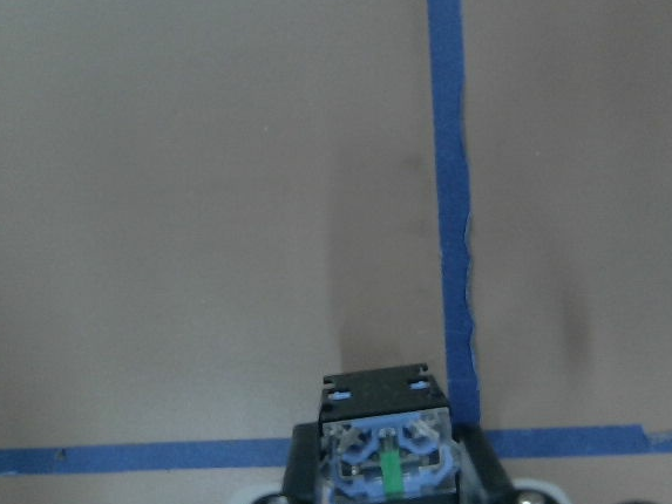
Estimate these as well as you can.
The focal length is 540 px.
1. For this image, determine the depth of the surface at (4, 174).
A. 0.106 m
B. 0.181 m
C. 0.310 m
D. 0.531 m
B. 0.181 m
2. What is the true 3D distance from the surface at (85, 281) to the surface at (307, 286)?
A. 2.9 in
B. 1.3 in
A. 2.9 in
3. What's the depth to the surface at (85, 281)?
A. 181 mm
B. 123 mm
A. 181 mm
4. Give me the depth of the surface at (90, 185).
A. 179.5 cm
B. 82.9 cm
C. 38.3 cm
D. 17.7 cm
D. 17.7 cm
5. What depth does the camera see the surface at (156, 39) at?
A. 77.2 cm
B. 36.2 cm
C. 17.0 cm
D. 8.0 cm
C. 17.0 cm
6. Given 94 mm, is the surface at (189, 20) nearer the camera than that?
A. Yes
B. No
B. No
